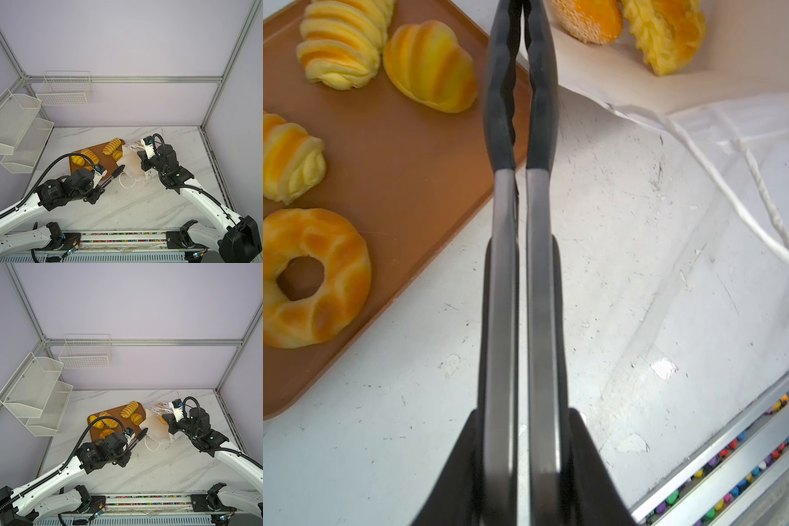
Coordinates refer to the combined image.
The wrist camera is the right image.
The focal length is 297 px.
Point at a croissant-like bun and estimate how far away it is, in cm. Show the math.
Location: (665, 34)
Edges: (636, 38), (703, 38)
Size in the image = 703 - 636 = 67 px
Physical size ≈ 6.7 cm
Distance = focal length · physical size / size in the image = 297 · 6.7 / 67 = 29.7 cm
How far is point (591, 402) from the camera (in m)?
0.27
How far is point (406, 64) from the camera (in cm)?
27.0
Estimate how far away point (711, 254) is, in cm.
31.9
